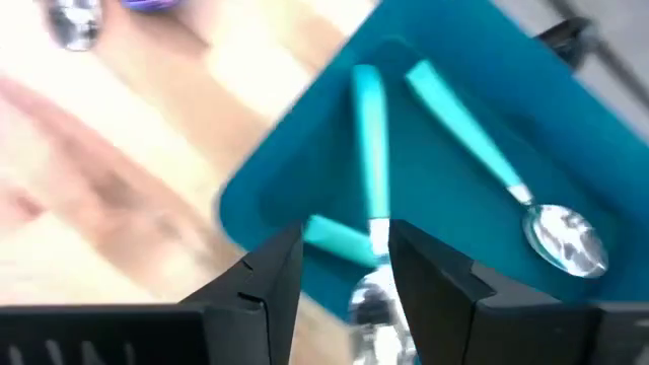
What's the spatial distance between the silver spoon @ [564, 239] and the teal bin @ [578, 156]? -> 6.1 cm.
